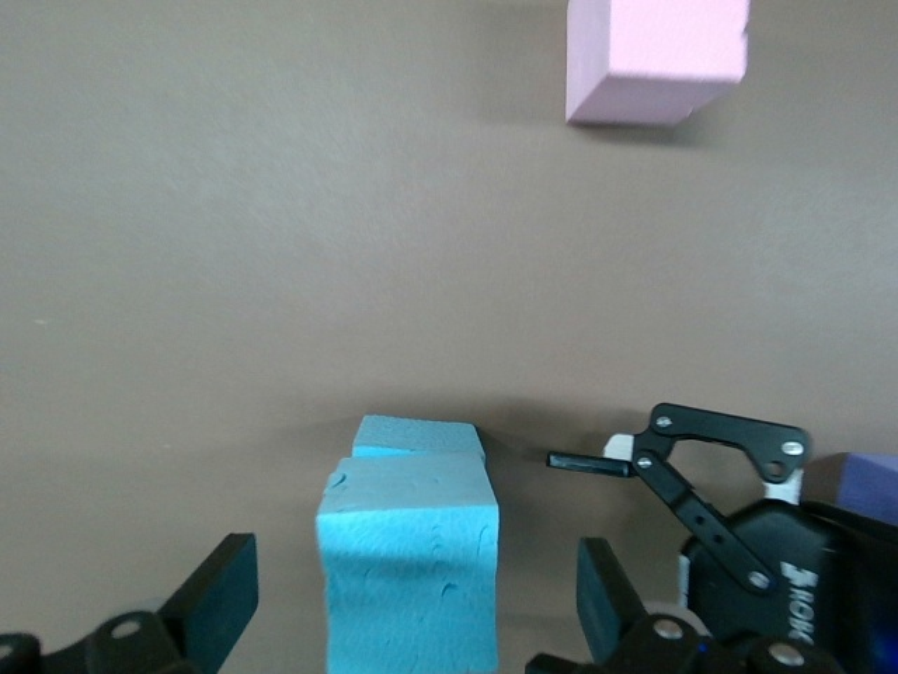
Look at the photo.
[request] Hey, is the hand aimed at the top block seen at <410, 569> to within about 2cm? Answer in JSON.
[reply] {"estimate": true}
